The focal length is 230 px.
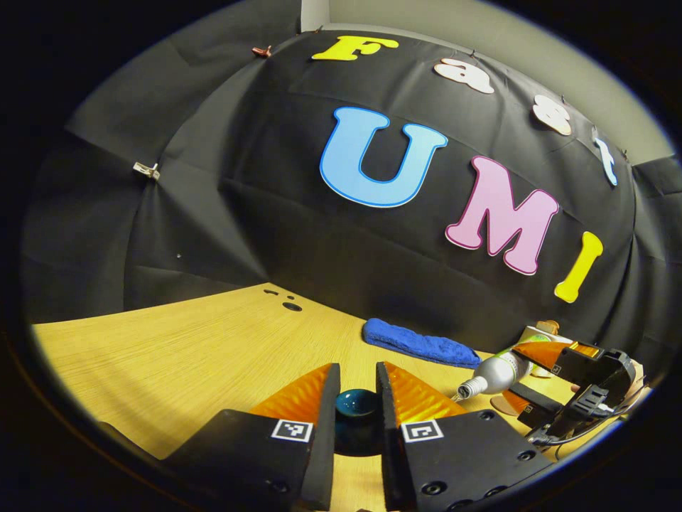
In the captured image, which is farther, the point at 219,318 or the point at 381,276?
the point at 381,276

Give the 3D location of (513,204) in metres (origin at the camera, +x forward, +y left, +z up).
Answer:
(0.595, -0.575, 0.205)

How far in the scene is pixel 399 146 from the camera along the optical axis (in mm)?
633

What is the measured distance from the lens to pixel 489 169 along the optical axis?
0.596 meters

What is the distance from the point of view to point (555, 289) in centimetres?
59.2

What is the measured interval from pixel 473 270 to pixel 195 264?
908 millimetres

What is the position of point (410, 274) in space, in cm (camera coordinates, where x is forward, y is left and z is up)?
(68.3, -21.4, -6.6)

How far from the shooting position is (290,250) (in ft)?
2.404

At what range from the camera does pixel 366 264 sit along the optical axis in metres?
0.701

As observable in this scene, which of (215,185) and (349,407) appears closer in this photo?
(349,407)

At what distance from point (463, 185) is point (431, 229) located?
198 mm

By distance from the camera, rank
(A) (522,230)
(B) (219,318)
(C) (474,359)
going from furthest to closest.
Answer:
1. (A) (522,230)
2. (C) (474,359)
3. (B) (219,318)

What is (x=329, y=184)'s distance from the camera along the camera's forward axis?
26.35 inches

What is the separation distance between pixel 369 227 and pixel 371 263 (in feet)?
0.411

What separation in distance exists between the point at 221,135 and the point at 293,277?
62.2 centimetres

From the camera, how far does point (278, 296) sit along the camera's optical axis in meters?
0.708

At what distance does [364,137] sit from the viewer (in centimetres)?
63.8

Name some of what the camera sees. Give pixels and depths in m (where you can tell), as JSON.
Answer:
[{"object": "teacup lid", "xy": [357, 407], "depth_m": 0.096}, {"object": "folded blue cloth", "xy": [417, 343], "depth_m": 0.580}, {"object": "tilted bottle", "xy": [495, 372]}]
